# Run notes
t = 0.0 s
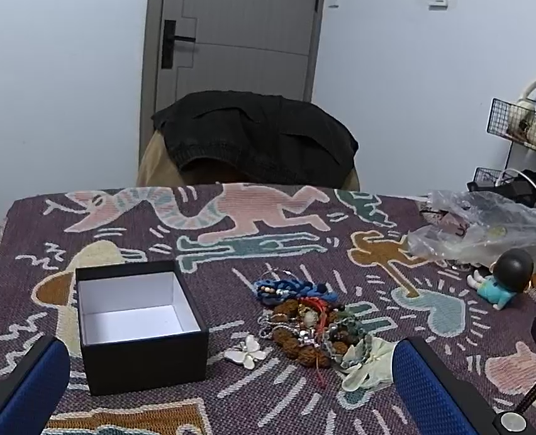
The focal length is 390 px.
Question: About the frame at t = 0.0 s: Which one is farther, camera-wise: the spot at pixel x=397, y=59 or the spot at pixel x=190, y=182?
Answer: spot at pixel x=397, y=59

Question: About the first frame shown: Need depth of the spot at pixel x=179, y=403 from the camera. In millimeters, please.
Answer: 291

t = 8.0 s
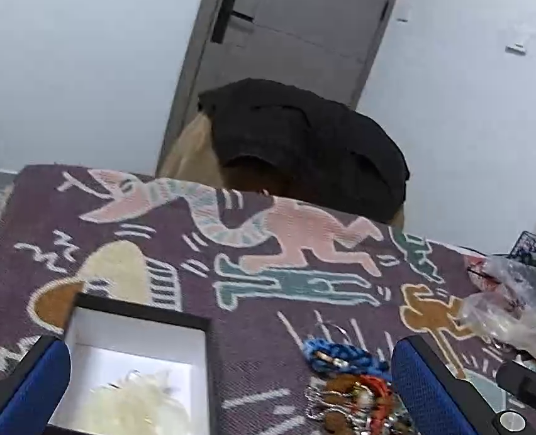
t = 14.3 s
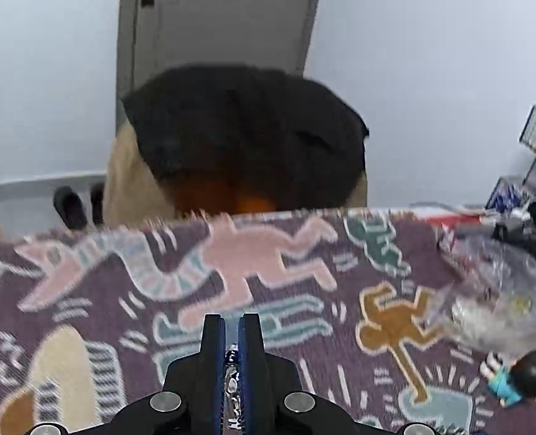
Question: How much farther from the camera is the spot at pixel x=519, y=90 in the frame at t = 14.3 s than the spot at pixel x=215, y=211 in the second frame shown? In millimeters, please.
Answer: 310

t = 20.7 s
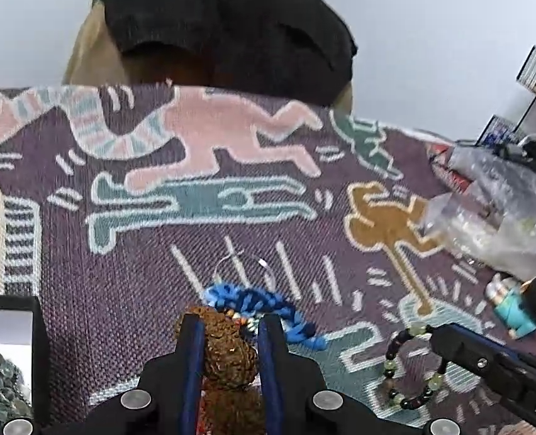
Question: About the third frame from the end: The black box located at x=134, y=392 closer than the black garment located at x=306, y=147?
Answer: yes

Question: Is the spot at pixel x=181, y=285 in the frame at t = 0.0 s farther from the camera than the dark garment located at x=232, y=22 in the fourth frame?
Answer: no

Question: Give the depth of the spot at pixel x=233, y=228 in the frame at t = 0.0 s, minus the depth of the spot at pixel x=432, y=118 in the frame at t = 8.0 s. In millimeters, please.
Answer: -799

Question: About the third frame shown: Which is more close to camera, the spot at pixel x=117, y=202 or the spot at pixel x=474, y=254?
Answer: spot at pixel x=474, y=254

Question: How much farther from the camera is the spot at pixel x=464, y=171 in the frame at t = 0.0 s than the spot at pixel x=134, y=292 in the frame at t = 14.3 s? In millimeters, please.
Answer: 685

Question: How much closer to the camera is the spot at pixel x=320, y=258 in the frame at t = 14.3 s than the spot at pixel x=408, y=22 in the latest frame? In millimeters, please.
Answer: 512

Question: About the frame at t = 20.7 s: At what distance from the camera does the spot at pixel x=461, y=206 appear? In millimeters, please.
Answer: 469

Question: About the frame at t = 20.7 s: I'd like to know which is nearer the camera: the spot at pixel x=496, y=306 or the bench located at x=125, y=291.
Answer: bench located at x=125, y=291

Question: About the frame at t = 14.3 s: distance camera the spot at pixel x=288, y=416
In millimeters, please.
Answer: 76

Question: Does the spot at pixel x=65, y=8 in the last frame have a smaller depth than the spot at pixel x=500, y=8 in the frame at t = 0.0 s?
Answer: no

